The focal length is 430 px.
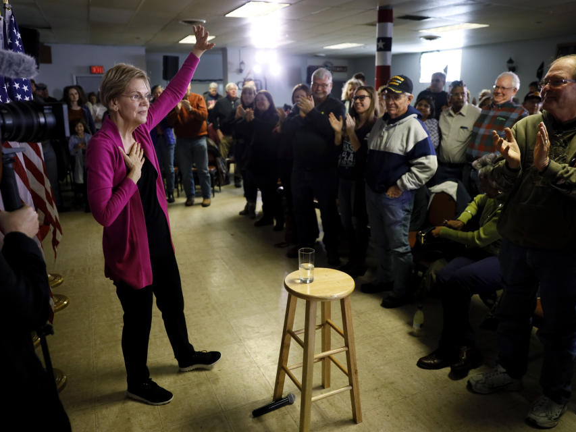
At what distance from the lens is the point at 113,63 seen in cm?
1112

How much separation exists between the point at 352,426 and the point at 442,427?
1.32 feet

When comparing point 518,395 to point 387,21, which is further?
point 387,21

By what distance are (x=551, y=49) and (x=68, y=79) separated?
11.3 meters

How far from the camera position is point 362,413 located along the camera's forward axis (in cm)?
199

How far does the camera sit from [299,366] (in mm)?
2000

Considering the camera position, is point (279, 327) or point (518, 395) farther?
point (279, 327)

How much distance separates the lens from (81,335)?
2.69 metres

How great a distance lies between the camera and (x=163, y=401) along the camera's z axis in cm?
206

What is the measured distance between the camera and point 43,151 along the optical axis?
519cm

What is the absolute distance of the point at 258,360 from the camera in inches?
95.4

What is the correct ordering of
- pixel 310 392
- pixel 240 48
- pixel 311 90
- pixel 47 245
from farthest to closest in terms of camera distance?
1. pixel 240 48
2. pixel 47 245
3. pixel 311 90
4. pixel 310 392

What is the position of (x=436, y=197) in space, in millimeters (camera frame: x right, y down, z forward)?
(1078, -135, 3115)

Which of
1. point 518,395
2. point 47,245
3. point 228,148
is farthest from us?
point 228,148

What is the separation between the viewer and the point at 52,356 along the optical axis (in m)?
2.48

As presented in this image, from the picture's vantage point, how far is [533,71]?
9826mm

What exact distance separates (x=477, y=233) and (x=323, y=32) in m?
7.44

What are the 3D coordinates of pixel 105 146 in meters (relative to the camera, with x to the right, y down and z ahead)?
(-0.72, -0.27, 1.68)

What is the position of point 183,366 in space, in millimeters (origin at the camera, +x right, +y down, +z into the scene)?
(-562, 810, 2301)

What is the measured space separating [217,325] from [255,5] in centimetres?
516

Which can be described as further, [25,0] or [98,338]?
[25,0]

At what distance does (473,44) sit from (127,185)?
36.9ft

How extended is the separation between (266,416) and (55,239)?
6.17 ft
